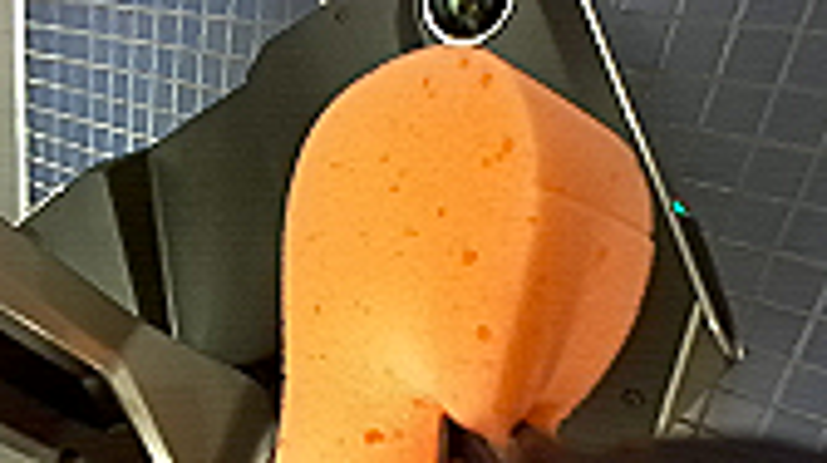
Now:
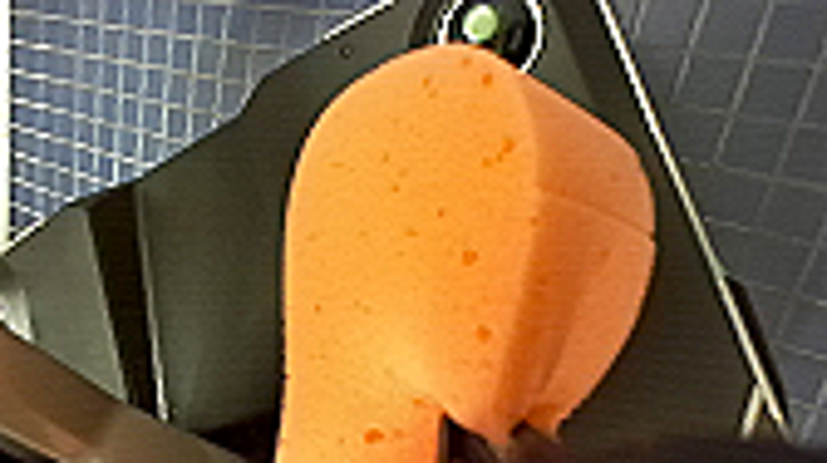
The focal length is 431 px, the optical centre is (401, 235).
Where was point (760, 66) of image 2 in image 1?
[745, 32]
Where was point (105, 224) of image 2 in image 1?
[124, 190]
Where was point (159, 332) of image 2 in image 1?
[175, 289]
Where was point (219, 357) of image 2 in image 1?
[229, 309]
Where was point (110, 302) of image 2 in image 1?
[129, 261]
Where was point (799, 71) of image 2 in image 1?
[782, 36]
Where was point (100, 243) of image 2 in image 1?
[119, 207]
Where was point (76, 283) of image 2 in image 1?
[97, 244]
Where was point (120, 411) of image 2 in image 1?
[144, 334]
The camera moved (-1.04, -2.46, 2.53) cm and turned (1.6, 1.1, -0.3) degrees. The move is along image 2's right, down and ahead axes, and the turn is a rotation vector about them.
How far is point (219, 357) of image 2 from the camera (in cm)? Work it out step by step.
Match in image 1: (229, 309)
Lens distortion: small
Without the rotation = (229, 309) rotated by (-1.6, -1.1, 0.3) degrees = (218, 321)
Disparity in y = 321 − 357 = -36 px
Pixels from centre = 321 − 235 = 86 px
Depth = (focal length × move down − pixels from centre × move ahead) / disparity = (431 × (-2.46) − 86 × 2.53) / (-36) = (-1060.26 − 217.58) / (-36) = -1277.84 / (-36) = 35.5 cm
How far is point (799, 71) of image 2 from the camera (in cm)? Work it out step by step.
Match in image 1: (782, 36)
Lens distortion: small
Without the rotation = (782, 36) rotated by (-1.6, -1.1, 0.3) degrees = (764, 55)
Disparity in x = 764 − 799 = -35 px
Pixels from centre = 764 − 401 = 363 px
Depth = (focal length × move right − pixels from centre × move ahead) / disparity = (431 × (-1.04) − 363 × 2.53) / (-35) = (-448.24 − 918.39) / (-35) = -1366.63 / (-35) = 39.0 cm
